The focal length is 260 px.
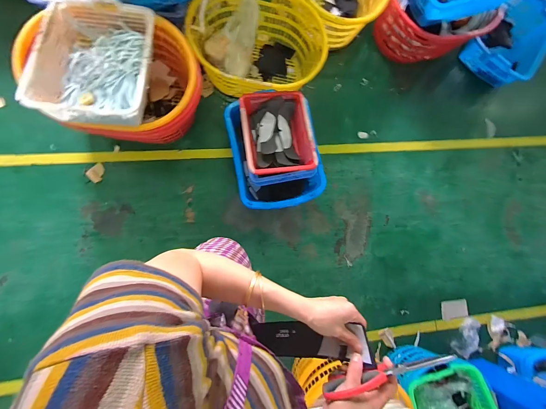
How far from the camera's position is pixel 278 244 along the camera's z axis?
140.0 centimetres

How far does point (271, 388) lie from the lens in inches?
10.30

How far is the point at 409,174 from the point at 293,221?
2.574ft

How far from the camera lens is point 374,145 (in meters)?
1.425

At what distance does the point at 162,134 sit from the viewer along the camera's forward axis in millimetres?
1167

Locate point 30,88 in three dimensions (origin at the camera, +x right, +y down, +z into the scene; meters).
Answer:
(-0.817, -0.392, 0.882)

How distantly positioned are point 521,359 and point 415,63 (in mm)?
1773

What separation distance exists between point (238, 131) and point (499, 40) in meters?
1.701

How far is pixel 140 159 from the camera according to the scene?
1.311 metres

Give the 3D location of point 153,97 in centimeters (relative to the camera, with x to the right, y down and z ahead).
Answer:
(-56.9, -51.1, 125.2)

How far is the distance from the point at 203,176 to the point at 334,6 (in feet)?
4.011

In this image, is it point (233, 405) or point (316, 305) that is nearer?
point (233, 405)

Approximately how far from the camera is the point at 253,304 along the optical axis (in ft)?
1.295

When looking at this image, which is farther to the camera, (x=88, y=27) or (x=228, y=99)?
(x=228, y=99)

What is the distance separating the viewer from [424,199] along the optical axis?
1.549 metres

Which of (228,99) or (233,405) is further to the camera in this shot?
(228,99)

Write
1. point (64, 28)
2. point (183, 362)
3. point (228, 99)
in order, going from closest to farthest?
point (183, 362) < point (64, 28) < point (228, 99)

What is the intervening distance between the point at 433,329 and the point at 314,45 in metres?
1.675

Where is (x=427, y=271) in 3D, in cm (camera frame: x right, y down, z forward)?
(96.0, 41.6, 163.1)

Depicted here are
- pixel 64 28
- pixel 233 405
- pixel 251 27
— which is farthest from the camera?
pixel 251 27

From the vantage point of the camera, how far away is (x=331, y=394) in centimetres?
39.2

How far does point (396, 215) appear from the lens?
5.016 feet

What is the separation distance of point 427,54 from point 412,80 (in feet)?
0.574
